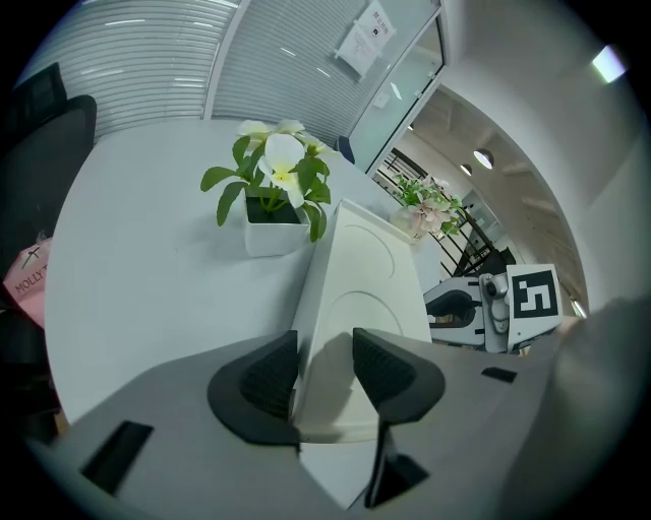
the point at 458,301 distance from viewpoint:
175 mm
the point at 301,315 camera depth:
147 mm
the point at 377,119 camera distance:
1187 mm
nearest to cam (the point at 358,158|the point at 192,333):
the point at 192,333
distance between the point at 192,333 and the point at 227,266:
82 mm
